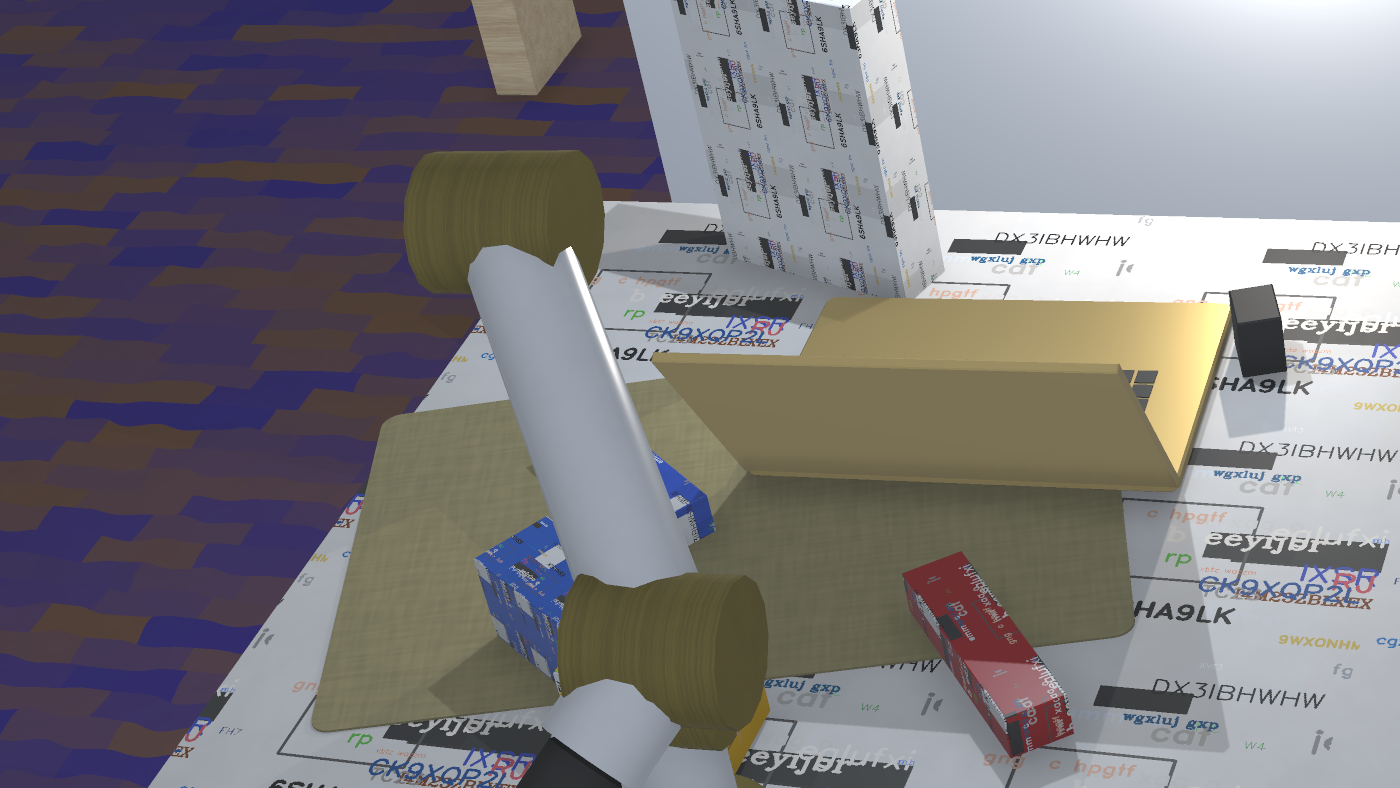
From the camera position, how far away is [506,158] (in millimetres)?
1660

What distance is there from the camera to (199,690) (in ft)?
10.74

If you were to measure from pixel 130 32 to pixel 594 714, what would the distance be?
132.46 inches

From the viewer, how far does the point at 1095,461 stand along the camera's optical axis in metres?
2.20

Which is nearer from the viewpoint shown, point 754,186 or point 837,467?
point 837,467

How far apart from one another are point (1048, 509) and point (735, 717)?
0.74 m

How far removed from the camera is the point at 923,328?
2.45 metres

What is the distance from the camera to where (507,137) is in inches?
164.17

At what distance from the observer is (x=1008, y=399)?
2114 mm

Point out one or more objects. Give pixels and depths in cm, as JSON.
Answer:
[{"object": "laptop", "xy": [970, 398], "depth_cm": 212.5}, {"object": "box", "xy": [988, 655], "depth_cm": 206.1}]

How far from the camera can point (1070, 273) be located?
2.50m

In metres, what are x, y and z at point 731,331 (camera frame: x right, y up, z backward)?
(0.027, 0.054, -2.534)

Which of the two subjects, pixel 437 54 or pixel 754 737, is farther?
pixel 437 54

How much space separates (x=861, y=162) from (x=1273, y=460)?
17.26 inches

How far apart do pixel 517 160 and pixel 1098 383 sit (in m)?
0.57

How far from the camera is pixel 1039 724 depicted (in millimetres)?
2017

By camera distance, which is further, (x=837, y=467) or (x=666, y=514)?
(x=837, y=467)

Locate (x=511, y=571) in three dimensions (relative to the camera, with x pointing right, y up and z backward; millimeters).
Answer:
(-139, -131, -2186)
